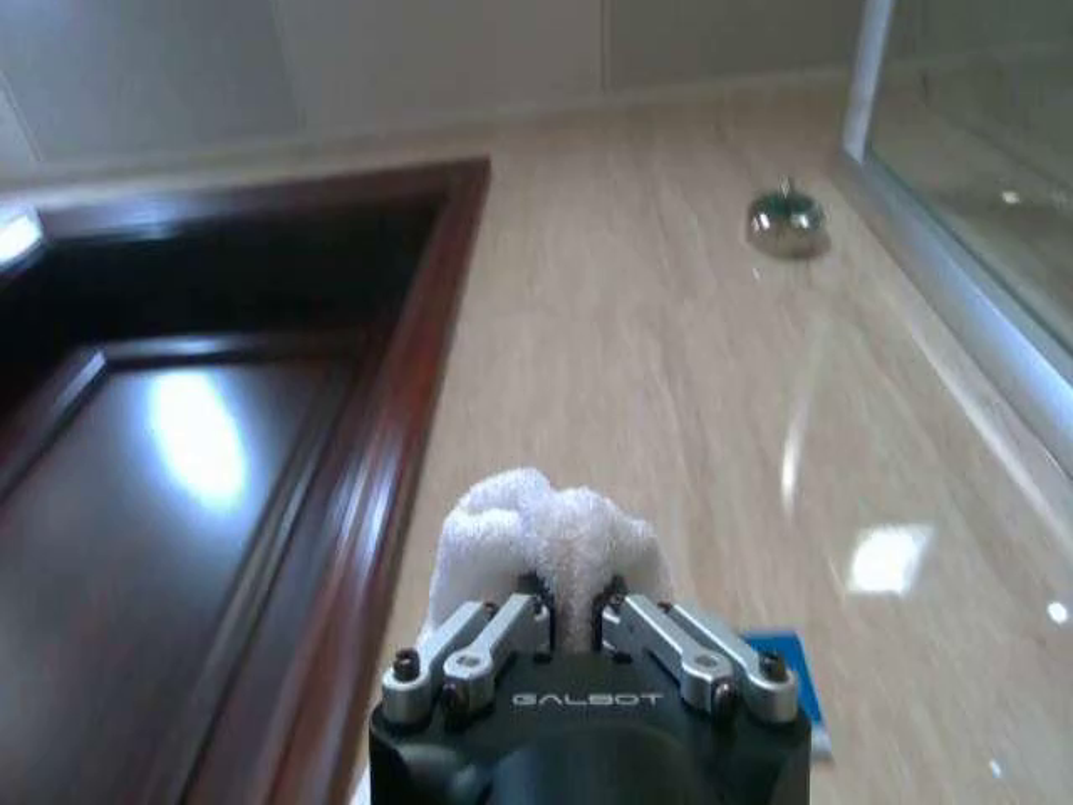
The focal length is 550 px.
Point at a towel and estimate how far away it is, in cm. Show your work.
Position in the image: (537, 520)
Edges: (436, 552), (665, 568)
Apparent size = sqrt((665 - 436)^2 + (568 - 552)^2) = 230 px
Physical size ≈ 8.7 cm
Depth = focal length * physical size / apparent size = 550 * 8.7 / 230 = 20.8 cm
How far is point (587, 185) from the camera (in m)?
0.854
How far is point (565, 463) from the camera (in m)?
0.472
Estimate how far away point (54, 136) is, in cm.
115.6
